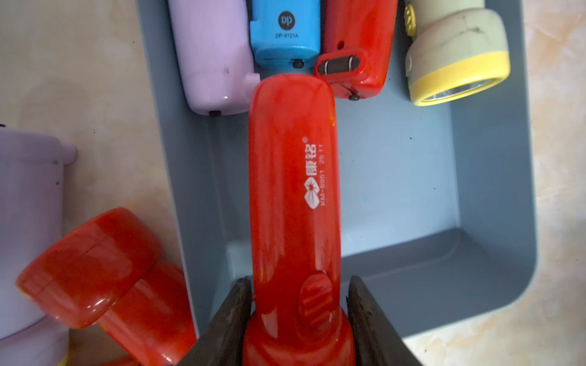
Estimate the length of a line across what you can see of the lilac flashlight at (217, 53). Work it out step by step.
True span ~ 3.3 cm
Edge pixels: (178, 61), (250, 48)
Span in the image = sqrt((250 - 178)**2 + (61 - 48)**2) = 73 px
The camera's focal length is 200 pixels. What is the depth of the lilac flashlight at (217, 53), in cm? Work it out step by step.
Distance from the camera = focal length * true span / span in the image = 200 * 3.3 / 73 = 9.0 cm
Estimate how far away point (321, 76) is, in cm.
10.3
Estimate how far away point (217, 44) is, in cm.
9.0
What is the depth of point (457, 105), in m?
0.141
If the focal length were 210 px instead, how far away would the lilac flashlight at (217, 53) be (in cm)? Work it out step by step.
Distance from the camera = focal length * true span / span in the image = 210 * 3.3 / 73 = 9.5 cm
